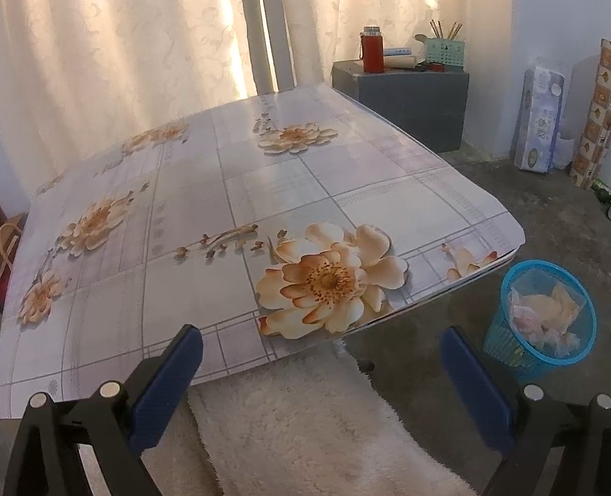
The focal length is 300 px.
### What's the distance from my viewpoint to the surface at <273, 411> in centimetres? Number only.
16.2

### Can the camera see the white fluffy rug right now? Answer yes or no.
yes

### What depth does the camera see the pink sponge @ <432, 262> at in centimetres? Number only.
no pink sponge in this image

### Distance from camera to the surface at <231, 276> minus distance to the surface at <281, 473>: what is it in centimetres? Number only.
10.2

